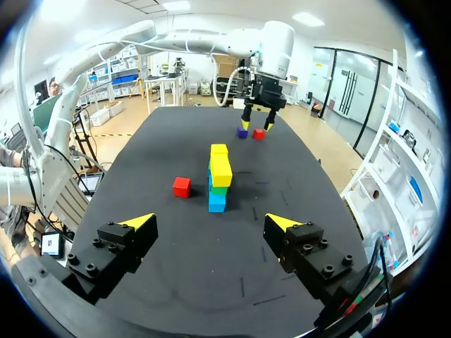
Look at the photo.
After rotating the image 180 degrees, would the red cube at (182, 184) be shown lower than the purple cube at (242, 132)?
Options: no | yes
no

With y pointing up, when moving the mouse from the purple cube at (242, 132) to the red cube at (182, 184), is the vertical offset positive or negative?
Options: negative | positive
negative

